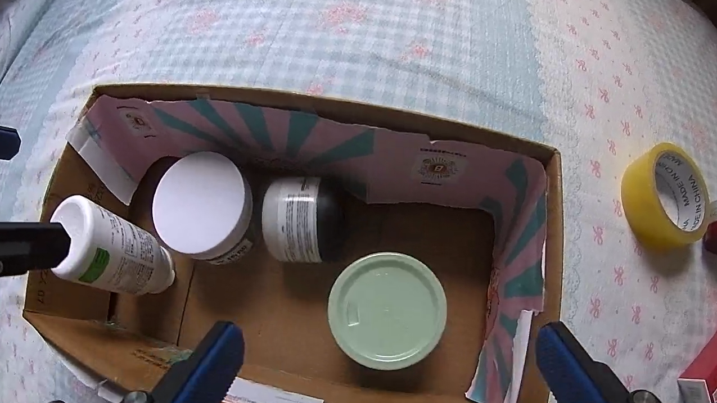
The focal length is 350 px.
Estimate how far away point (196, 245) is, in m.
0.19
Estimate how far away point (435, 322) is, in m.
0.20
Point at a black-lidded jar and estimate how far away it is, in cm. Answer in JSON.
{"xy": [302, 220], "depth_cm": 20.0}
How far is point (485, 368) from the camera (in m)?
0.20
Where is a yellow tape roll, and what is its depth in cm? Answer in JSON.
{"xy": [664, 194], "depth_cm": 26.8}
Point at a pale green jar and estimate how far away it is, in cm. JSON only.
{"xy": [387, 310], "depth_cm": 19.9}
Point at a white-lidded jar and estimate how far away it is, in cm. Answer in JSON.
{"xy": [202, 203], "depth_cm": 19.6}
